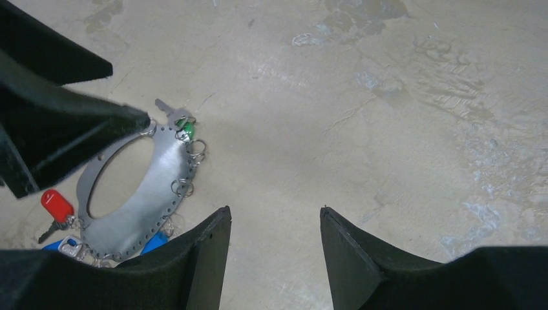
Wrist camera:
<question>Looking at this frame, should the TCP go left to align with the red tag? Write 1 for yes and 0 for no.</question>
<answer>1</answer>
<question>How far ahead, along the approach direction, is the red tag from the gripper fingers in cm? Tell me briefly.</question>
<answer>It's 10 cm.</answer>
